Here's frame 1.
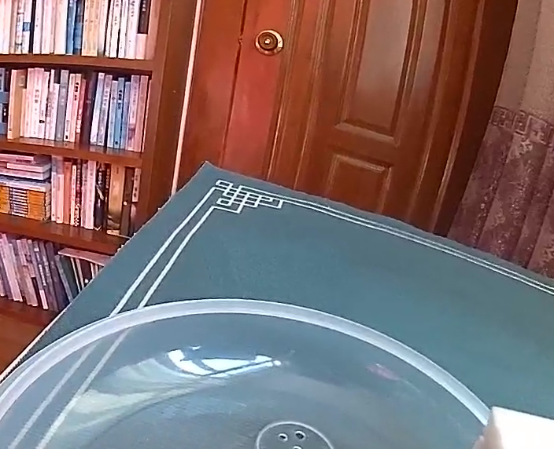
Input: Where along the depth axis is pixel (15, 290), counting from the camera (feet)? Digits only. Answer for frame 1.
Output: 4
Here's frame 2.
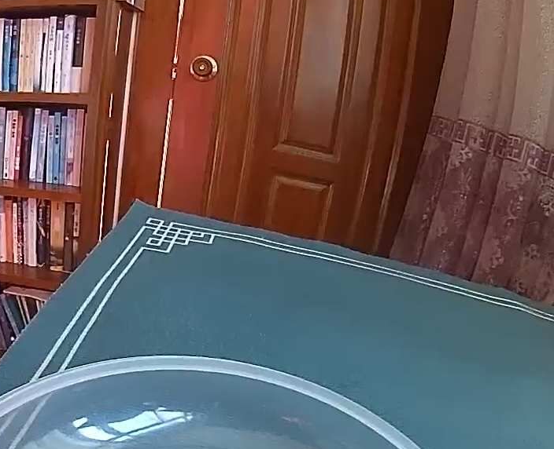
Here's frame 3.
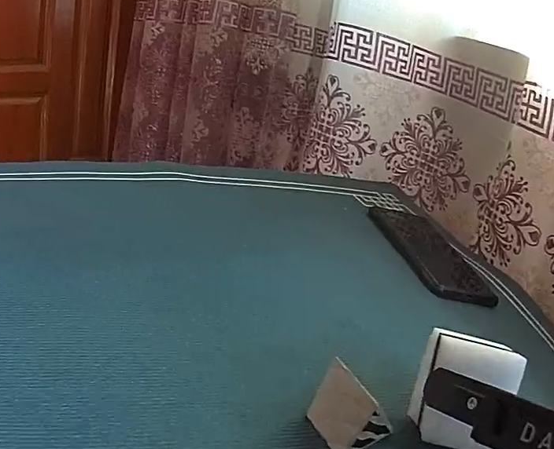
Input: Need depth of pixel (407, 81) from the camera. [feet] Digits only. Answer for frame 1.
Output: 4
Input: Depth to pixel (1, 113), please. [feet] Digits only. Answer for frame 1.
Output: 4
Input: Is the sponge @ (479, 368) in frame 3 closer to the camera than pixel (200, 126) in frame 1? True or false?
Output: true
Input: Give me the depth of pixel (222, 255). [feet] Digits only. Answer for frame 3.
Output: 1
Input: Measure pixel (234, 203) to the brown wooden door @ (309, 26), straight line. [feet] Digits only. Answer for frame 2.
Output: 2
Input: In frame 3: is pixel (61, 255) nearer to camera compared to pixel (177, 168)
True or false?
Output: true
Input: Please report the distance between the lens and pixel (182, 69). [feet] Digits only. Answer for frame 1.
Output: 4
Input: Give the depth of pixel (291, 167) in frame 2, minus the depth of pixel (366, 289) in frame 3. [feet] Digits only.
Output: 3
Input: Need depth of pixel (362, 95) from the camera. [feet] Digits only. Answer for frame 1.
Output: 4
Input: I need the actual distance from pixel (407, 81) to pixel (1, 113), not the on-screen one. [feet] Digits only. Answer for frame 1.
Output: 4
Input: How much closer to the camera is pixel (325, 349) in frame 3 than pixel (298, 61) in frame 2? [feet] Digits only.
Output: 3
